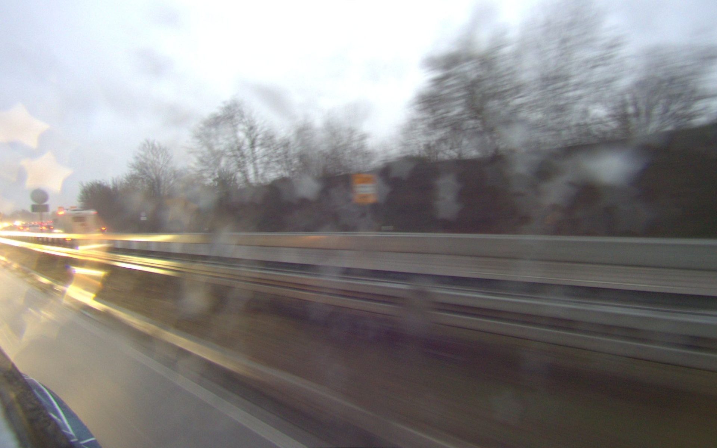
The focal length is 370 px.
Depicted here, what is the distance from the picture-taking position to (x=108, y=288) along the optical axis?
8851 mm

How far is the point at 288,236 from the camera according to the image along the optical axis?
32003 mm

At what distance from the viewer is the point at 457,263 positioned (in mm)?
3391

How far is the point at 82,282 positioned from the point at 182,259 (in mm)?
4065

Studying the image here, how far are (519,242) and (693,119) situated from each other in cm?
901

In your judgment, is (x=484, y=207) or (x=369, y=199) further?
(x=369, y=199)

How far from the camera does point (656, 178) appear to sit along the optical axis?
17.3 metres

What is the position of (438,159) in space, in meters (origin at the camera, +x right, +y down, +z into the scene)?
(5.46, -3.89, 23.62)

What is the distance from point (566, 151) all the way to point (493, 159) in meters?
5.04

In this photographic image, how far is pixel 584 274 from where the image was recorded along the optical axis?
2.97 metres

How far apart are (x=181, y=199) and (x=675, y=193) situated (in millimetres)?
51057

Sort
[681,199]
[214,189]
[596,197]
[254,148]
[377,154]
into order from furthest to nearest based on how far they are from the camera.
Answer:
[214,189], [254,148], [377,154], [596,197], [681,199]

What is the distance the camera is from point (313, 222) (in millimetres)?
29685

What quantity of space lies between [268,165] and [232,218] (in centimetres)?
968

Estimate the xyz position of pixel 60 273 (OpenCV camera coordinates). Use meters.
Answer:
(-9.47, 1.61, 12.06)

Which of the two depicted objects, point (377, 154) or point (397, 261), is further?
point (377, 154)

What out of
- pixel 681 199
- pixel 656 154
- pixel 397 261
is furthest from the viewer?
pixel 656 154

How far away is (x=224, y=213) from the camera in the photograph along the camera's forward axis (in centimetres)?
3963

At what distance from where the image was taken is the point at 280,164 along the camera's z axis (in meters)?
34.3

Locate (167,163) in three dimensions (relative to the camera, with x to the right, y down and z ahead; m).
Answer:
(-29.74, -9.18, 59.77)

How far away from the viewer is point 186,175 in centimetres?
4513

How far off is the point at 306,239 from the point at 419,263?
2674cm

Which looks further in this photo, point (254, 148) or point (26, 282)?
point (254, 148)
